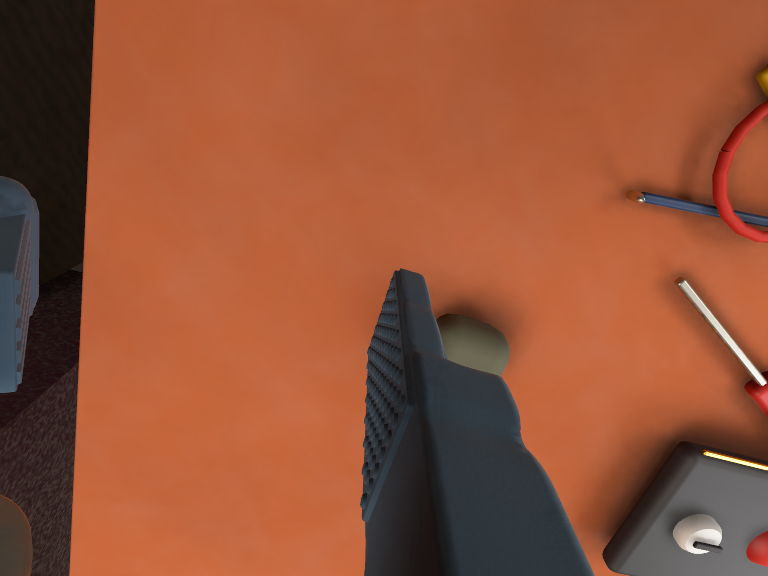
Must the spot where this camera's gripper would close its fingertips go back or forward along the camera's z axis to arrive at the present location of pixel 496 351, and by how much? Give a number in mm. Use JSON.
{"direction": "forward", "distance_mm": 123}

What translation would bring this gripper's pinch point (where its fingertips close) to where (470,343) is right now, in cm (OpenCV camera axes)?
(5.4, 2.6, 12.1)

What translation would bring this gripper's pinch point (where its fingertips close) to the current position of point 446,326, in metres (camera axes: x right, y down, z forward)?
(0.040, 0.016, 0.126)

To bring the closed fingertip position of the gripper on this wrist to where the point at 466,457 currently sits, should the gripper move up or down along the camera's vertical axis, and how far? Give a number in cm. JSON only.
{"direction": "down", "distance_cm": 1.7}

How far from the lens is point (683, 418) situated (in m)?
0.332

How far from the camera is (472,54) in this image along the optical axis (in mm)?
237

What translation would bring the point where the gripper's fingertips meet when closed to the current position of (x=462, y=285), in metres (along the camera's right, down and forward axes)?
(0.053, -0.009, 0.143)

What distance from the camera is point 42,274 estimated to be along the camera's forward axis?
85.2 cm

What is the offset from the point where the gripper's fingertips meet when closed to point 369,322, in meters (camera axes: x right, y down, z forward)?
(-0.008, 0.016, 0.152)

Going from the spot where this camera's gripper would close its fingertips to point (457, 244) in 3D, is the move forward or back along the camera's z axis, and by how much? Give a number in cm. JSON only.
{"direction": "forward", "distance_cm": 13.2}

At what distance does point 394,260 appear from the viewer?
0.280 metres

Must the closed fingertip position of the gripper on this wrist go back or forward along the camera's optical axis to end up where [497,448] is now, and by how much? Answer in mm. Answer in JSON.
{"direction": "back", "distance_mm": 75}

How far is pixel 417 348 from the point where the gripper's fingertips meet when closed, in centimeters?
5.2

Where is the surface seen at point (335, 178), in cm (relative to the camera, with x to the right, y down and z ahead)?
(-2.9, -6.4, 26.0)

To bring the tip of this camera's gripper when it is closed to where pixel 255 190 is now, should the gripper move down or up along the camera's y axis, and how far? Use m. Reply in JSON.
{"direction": "up", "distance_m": 0.065}

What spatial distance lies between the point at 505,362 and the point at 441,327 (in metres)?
0.045

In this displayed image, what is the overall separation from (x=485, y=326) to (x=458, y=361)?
30 millimetres

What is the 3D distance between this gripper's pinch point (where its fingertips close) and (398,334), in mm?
42

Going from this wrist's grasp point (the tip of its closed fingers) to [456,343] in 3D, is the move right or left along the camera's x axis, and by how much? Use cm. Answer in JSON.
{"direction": "right", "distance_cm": 4.5}

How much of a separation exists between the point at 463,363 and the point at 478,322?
30 mm
